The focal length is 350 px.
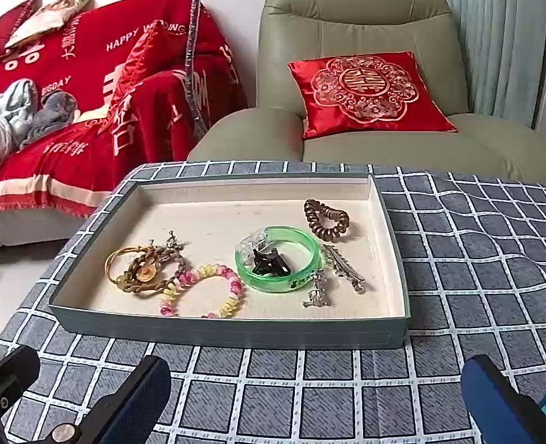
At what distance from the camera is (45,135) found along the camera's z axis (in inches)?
46.43

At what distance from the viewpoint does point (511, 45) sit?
33.55 inches

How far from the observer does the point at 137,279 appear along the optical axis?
0.30 metres

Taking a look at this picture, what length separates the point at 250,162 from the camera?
504 millimetres

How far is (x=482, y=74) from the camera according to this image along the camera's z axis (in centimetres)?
106.2

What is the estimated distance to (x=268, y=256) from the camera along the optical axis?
297 mm

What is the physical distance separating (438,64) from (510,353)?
119.2cm

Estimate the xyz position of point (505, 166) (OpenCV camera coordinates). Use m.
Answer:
(0.539, -0.149, 0.672)

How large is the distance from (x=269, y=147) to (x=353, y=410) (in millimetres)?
626

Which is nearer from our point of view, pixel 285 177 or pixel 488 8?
pixel 285 177

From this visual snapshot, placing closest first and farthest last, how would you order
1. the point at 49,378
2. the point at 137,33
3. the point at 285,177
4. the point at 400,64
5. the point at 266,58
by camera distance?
the point at 49,378, the point at 285,177, the point at 400,64, the point at 266,58, the point at 137,33

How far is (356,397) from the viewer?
19.9cm

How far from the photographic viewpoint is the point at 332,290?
0.28 m

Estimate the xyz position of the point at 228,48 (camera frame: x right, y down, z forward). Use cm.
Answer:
(-21.8, -78.9, 141.8)

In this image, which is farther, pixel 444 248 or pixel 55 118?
pixel 55 118

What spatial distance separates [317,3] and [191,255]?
1157 mm

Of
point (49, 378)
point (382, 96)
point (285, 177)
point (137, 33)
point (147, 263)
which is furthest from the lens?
point (137, 33)

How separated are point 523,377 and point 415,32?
1.27 metres

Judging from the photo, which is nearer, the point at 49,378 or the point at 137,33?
the point at 49,378

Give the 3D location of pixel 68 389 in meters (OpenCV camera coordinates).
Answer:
(-0.168, 0.125, 0.215)

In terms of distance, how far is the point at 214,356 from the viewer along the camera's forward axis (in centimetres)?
23.8

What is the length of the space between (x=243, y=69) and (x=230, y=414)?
5.473 feet

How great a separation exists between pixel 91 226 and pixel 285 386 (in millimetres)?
324
